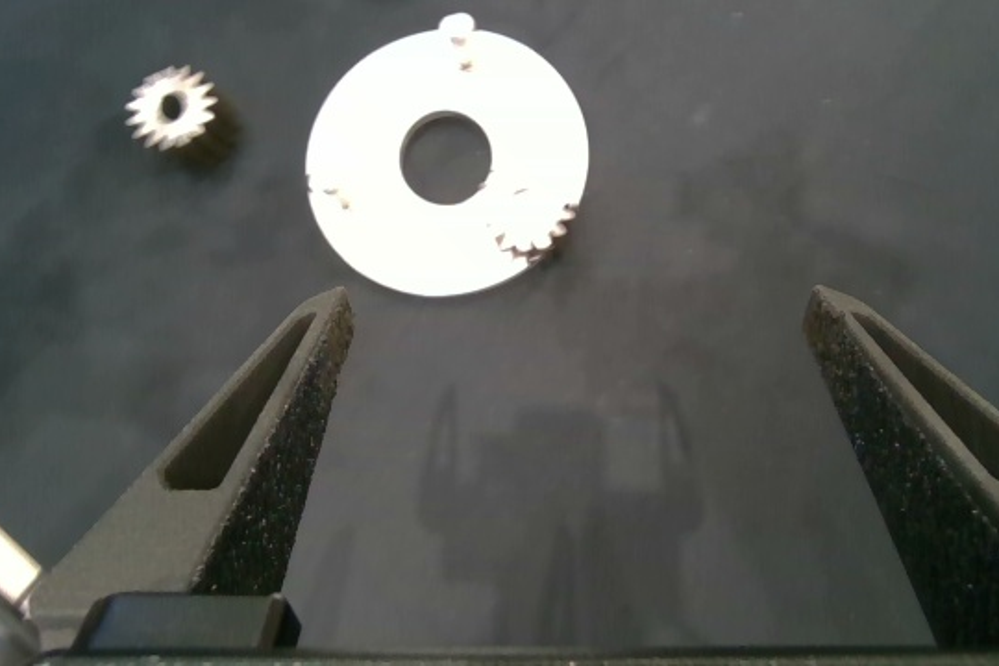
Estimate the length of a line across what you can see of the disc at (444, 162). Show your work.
Actual span ≈ 14.0 cm
Edge pixels: (308, 162), (587, 162)
Span in pixels = 587 − 308 = 279 px
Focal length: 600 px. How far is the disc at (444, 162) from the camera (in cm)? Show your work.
Depth = focal length × actual span / span in pixels = 600 × 14.0 / 279 = 30.1 cm
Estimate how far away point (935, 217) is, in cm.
28.5
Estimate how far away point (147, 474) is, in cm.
7.8
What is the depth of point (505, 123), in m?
0.298
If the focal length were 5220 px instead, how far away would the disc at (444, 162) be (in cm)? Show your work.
Depth = focal length × actual span / span in pixels = 5220 × 14.0 / 279 = 261.9 cm
